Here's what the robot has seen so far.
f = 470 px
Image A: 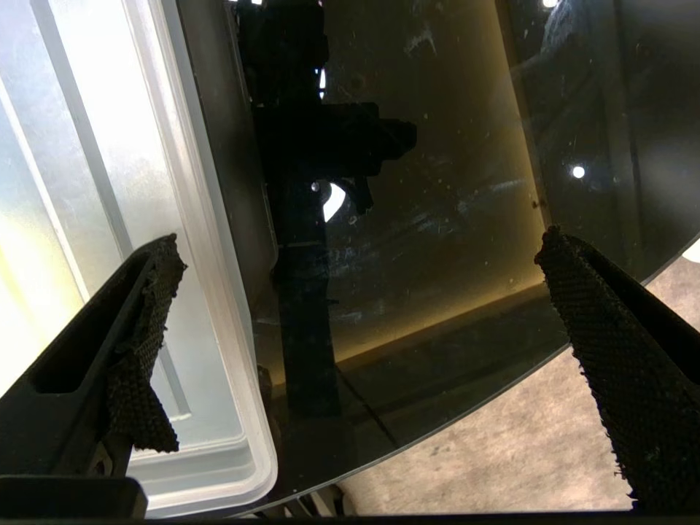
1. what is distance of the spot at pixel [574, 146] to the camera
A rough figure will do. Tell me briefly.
About 19 cm from the camera.
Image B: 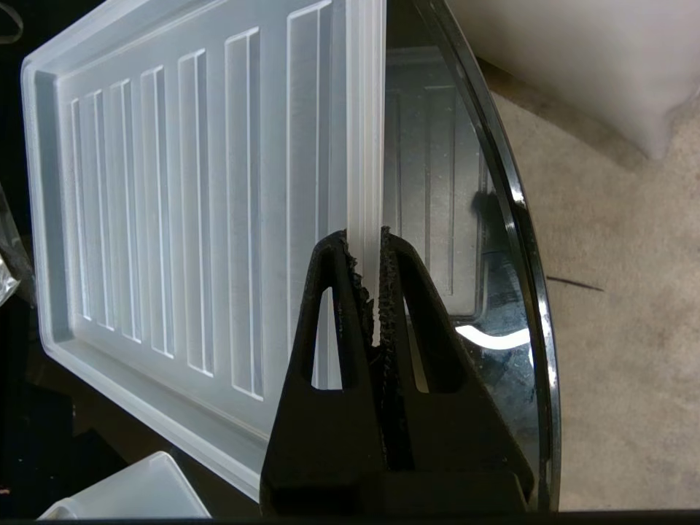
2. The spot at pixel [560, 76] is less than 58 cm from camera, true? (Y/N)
Y.
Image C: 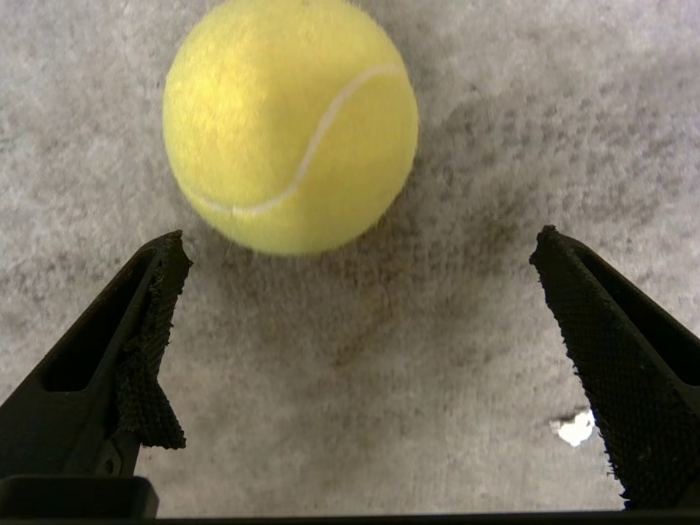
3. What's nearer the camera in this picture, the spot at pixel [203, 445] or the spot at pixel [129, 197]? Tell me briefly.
Closer: the spot at pixel [129, 197]
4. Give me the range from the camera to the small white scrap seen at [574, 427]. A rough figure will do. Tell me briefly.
It's roughly 21 cm from the lens.
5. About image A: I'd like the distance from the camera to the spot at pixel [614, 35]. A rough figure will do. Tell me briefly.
17 cm.
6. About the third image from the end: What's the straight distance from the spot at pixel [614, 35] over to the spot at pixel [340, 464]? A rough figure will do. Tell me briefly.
About 23 cm.
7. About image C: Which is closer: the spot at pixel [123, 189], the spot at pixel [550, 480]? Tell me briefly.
The spot at pixel [123, 189] is the nearer one.
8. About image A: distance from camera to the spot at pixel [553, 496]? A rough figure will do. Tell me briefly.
Roughly 97 cm.
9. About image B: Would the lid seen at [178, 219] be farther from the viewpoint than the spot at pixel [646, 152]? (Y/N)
N.
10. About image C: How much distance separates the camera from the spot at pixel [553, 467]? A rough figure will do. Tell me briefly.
22 cm, roughly.
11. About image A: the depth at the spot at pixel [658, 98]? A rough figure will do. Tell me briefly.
It's 18 cm away.
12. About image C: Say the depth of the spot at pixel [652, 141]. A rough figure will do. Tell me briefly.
The spot at pixel [652, 141] sits about 16 cm away.
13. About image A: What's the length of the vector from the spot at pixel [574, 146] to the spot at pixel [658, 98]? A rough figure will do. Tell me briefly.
approx 3 cm
